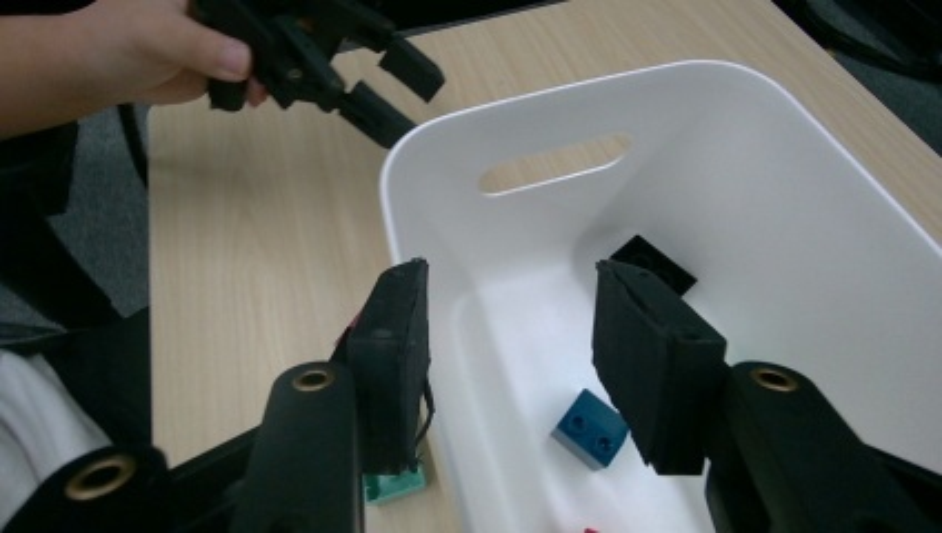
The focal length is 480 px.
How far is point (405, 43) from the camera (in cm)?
29.2
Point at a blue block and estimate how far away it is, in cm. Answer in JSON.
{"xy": [589, 431], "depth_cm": 25.2}
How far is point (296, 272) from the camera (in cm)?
33.7
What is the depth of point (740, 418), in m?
0.064
